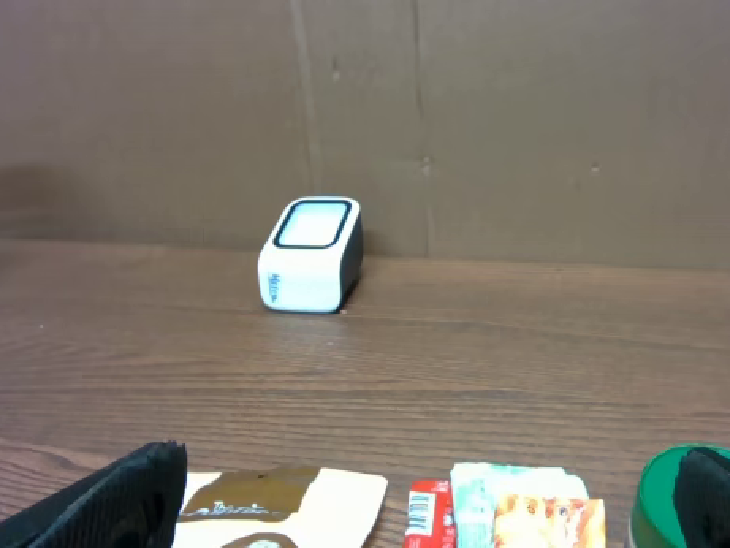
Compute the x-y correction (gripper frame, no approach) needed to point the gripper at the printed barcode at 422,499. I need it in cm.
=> 0.7 cm left / 17.2 cm down
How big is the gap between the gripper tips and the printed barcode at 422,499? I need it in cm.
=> 23.0 cm
